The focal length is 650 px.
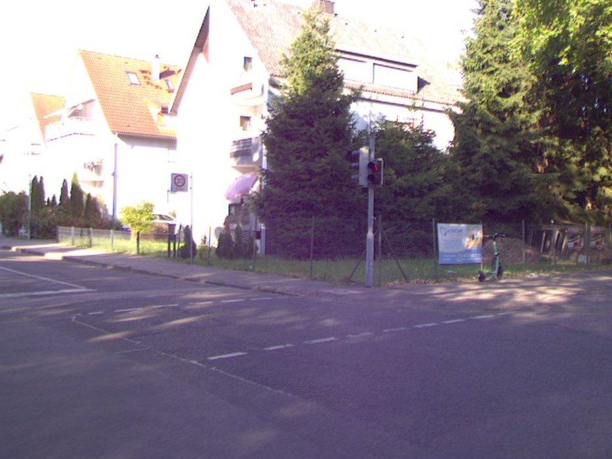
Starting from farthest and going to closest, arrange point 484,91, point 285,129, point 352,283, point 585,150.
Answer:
point 585,150, point 484,91, point 285,129, point 352,283

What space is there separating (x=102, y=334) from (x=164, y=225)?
27.5 metres

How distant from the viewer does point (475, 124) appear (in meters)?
28.8

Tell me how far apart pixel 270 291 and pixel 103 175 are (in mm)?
32233

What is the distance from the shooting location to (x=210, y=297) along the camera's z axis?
489 inches

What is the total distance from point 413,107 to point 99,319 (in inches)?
820

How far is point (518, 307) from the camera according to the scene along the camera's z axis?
459 inches

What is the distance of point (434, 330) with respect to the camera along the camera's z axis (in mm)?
8958

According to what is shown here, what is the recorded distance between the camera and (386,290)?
13.9 m

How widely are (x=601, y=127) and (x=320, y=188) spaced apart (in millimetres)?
15531

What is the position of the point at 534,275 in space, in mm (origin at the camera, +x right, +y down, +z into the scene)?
(6334, 1225, 18547)

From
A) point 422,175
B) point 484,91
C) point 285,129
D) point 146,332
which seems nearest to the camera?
point 146,332

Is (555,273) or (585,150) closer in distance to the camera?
(555,273)

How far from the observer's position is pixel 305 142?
78.8ft

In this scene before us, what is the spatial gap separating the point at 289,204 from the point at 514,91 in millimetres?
13097

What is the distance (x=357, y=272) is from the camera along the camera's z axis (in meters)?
18.8

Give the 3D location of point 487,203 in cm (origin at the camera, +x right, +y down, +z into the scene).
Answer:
(775, -107, 2845)

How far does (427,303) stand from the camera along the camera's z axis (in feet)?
39.8

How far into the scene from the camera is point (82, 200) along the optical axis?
41.9 metres

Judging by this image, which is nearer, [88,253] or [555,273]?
[555,273]

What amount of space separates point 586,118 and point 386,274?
1877 cm

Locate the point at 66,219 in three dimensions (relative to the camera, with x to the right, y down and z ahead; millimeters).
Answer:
(-14121, -595, 37875)

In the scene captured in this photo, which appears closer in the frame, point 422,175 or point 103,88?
point 422,175
